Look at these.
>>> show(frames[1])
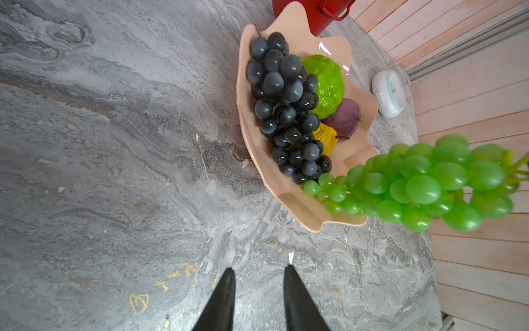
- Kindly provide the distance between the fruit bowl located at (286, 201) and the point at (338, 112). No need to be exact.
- 144 mm
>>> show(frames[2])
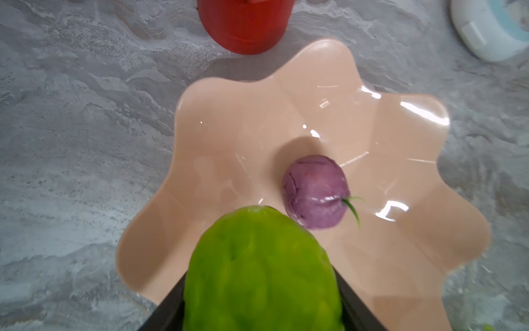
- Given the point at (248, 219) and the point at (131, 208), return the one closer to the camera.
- The point at (248, 219)
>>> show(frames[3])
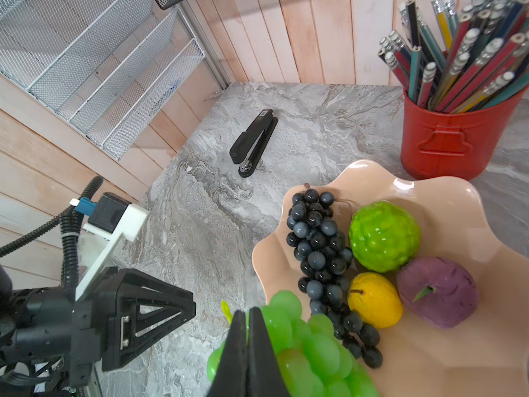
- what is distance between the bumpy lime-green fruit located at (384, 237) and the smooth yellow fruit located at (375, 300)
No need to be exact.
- 59 mm
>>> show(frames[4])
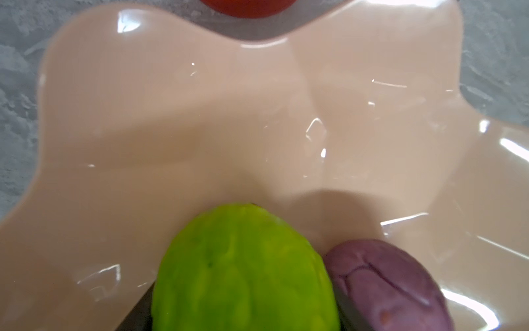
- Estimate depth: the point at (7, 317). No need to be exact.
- 61 mm
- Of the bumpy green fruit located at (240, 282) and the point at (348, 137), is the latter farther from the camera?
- Yes
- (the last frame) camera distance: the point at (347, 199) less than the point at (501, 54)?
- Yes
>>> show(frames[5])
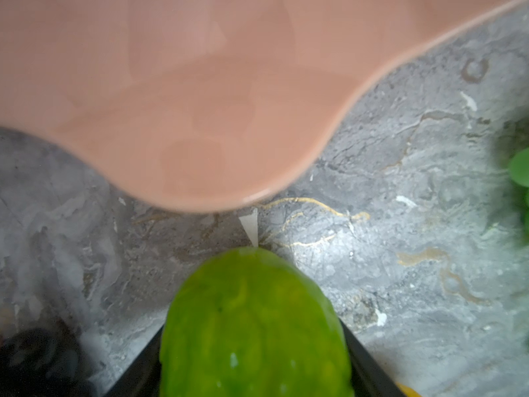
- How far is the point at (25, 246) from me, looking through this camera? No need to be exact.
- 95 mm
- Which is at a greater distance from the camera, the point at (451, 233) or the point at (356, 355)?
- The point at (451, 233)
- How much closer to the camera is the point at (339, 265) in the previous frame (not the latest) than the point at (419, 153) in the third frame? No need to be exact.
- 182 mm
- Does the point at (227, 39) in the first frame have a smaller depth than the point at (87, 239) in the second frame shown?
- No
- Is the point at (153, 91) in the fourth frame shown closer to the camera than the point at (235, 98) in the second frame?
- Yes
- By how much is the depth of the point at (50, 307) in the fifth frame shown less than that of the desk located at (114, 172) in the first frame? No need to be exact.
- 55 mm
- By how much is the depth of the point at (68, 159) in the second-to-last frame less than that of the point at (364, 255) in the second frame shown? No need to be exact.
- 109 mm
